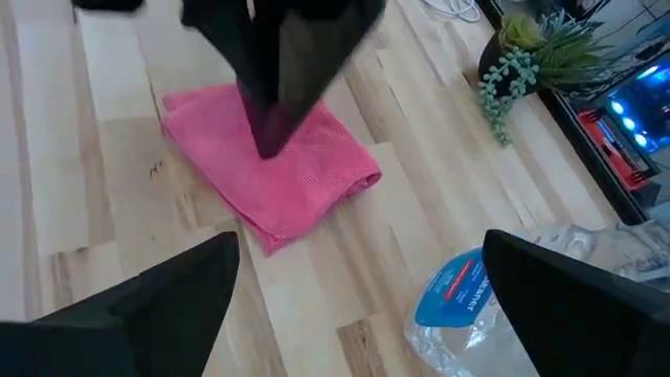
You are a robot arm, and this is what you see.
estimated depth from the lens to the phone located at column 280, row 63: 7.6 inches
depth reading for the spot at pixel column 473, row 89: 19.0 inches
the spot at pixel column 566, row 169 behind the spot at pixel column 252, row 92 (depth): 10.4 inches
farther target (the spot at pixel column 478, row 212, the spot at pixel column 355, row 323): the spot at pixel column 478, row 212
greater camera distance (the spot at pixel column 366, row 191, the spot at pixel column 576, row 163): the spot at pixel column 576, row 163
